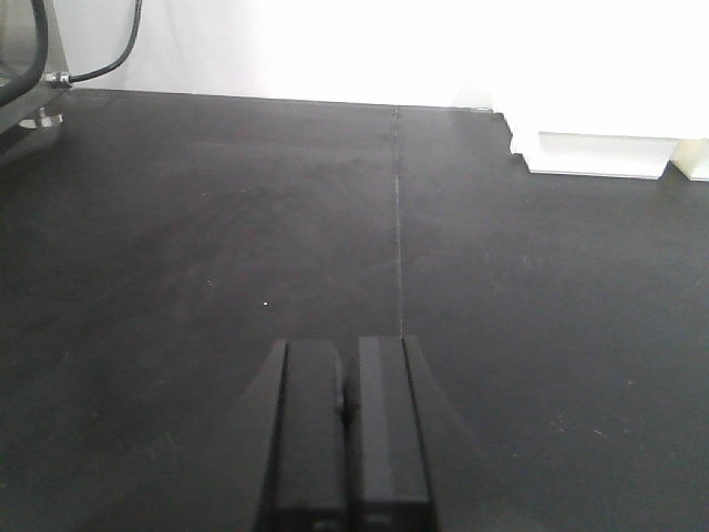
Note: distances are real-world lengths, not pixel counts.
Work out how far the point at (49,43) is from the point at (468,299). Reply in plain English. Answer: It comes to 53.4 cm.
Who's farther from the camera here, the point at (369,166) or the point at (419,234)? Reply in plain English. Answer: The farther one is the point at (369,166).
which is nearer, the point at (370,129) or the point at (619,500)
Reply in plain English. Answer: Going with the point at (619,500).
